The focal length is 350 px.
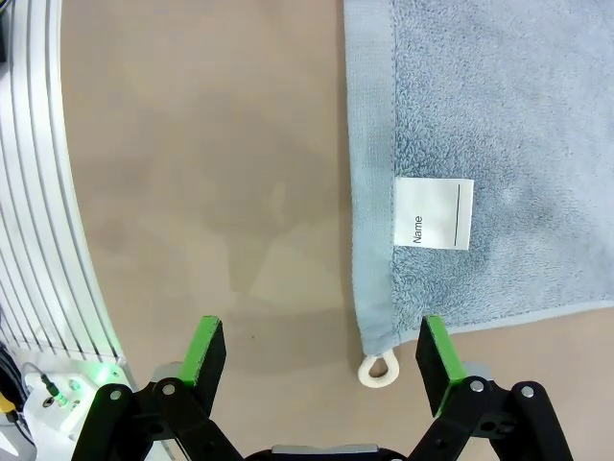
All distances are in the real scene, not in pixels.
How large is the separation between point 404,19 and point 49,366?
1.805ft

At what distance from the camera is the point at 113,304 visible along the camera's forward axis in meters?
0.170

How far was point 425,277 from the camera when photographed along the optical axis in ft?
0.514

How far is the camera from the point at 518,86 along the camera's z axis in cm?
12.2

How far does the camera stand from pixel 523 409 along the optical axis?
0.077m

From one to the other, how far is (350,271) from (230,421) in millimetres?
133

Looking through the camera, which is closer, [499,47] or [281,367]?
[499,47]

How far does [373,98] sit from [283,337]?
0.121 metres

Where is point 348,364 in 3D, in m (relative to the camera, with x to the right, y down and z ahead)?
(0.021, 0.067, 0.179)

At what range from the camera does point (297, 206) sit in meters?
0.146

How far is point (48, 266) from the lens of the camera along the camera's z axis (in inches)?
12.79

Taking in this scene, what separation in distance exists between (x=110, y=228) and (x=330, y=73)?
12.5cm

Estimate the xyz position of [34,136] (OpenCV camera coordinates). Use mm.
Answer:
(-285, -106, 269)

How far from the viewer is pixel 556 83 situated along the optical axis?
119mm

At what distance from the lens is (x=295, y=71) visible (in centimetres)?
12.5

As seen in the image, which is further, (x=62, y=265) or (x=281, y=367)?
(x=62, y=265)

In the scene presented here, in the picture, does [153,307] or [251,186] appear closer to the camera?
[251,186]
